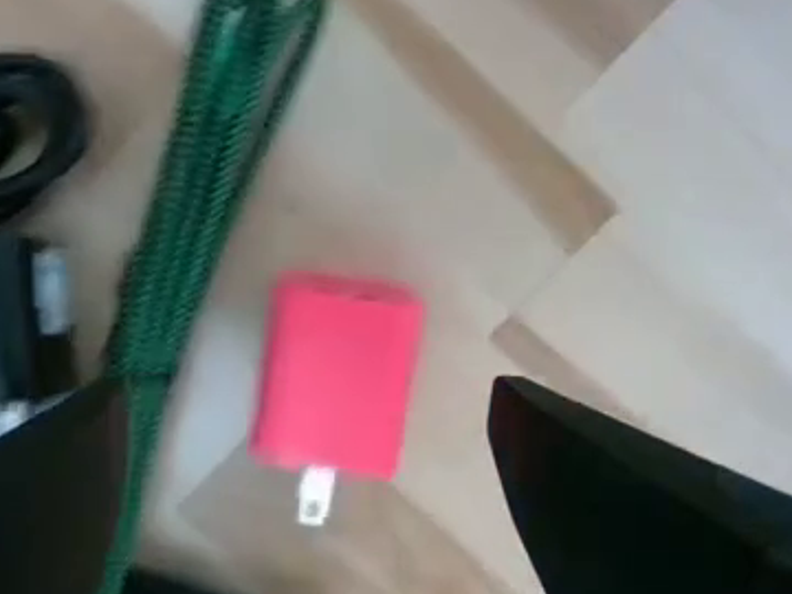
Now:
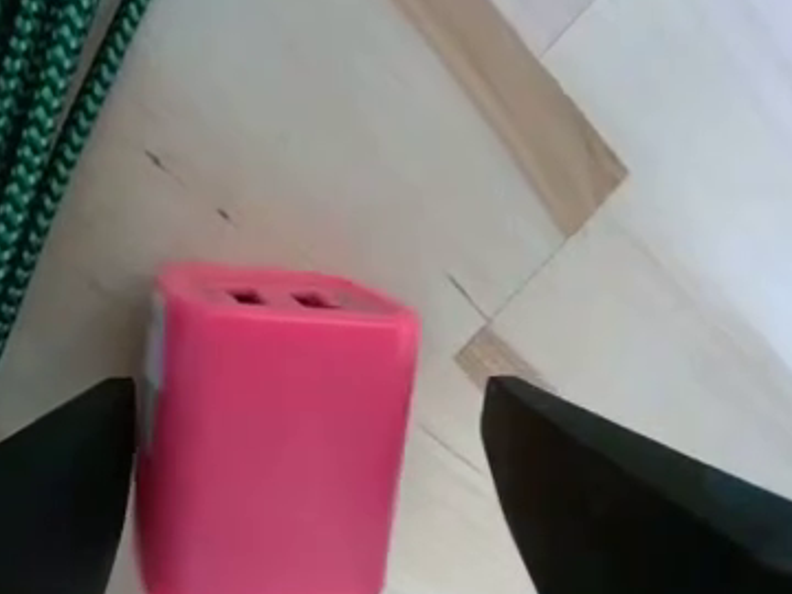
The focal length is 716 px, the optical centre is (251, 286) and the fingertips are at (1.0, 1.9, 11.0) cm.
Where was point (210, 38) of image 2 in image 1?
[322, 132]
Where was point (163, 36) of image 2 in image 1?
[294, 132]
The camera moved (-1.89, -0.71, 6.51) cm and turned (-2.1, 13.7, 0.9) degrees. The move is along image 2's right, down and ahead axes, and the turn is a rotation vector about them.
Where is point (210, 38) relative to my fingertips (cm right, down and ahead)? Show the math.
Same point in image 1: (322, 132)
Lens distortion: small
Corrected for the turn = (322, 132) rotated by (2.1, -13.7, -0.9) degrees = (147, 104)
Shift in y = 104 - 38 = 66 px
Pixels from centre = 104 - 286 = -182 px
Depth = (focal length * move down - pixels from centre * move ahead) / shift = (716 * (-0.71) - (-182) * 6.51) / 66 = (-508.36 - (-1184.82)) / 66 = 676.46 / 66 = 10.2 cm
Right of the camera = (x - centre x) * depth / focal length = (210 - 251) * 10.2 / 716 = -0.6 cm
Down from the camera = (y - centre y) * depth / focal length = (38 - 286) * 10.2 / 716 = -3.5 cm
From the fingertips = (right, down, depth) - fingertips = (-0.6, -3.5, 10.2) - (1.0, 1.9, 11.0) = (-1.6, -5.4, -0.8) cm
If I closed now, would that point be between the fingertips? no
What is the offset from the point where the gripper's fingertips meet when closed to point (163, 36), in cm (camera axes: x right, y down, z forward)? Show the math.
Same point in image 1: (294, 132)
Lens distortion: small
Corrected for the turn = (294, 132) rotated by (2.1, -13.7, -0.9) degrees = (118, 102)
Shift in y = 102 - 36 = 66 px
Pixels from centre = 102 - 286 = -184 px
Depth = (focal length * move down - pixels from centre * move ahead) / shift = (716 * (-0.71) - (-184) * 6.51) / 66 = (-508.36 - (-1197.84)) / 66 = 689.48 / 66 = 10.4 cm
Right of the camera = (x - centre x) * depth / focal length = (163 - 251) * 10.4 / 716 = -1.3 cm
Down from the camera = (y - centre y) * depth / focal length = (36 - 286) * 10.4 / 716 = -3.6 cm
From the fingertips = (right, down, depth) - fingertips = (-1.3, -3.6, 10.4) - (1.0, 1.9, 11.0) = (-2.3, -5.5, -0.6) cm
If I closed now, would that point be between the fingertips? no
